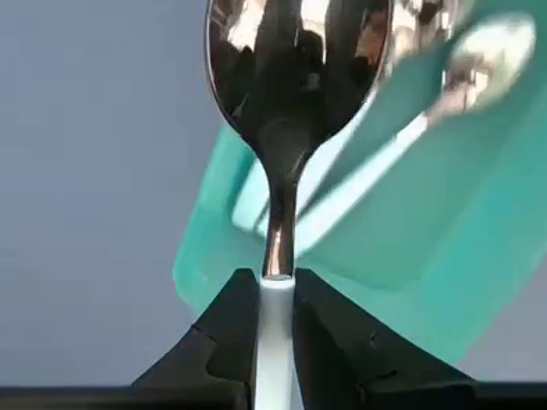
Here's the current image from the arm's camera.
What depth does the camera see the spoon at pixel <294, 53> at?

Relative to the camera, the spoon at pixel <294, 53> sits at a depth of 97 millimeters.

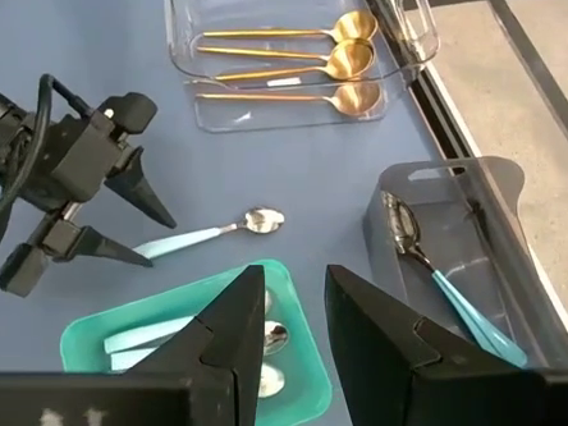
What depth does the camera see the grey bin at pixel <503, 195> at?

Relative to the camera, the grey bin at pixel <503, 195> sits at a depth of 399 millimeters.

